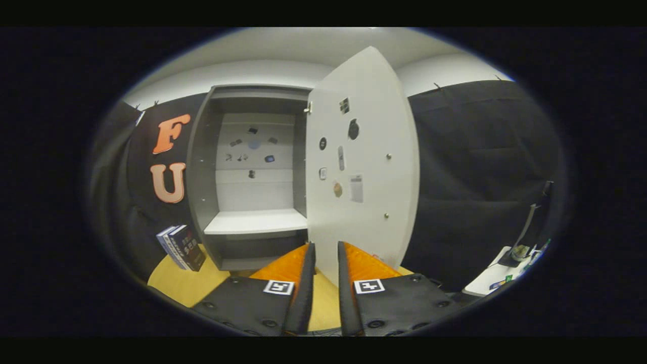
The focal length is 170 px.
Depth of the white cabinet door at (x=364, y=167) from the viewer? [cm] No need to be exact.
28 centimetres.
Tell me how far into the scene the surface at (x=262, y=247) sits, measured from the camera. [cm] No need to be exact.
74 centimetres.
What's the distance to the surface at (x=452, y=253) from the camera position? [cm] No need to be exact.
76 centimetres.
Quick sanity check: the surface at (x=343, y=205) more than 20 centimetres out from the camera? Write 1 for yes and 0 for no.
1
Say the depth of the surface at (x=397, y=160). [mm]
213 millimetres.
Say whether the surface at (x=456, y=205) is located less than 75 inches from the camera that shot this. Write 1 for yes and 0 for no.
1
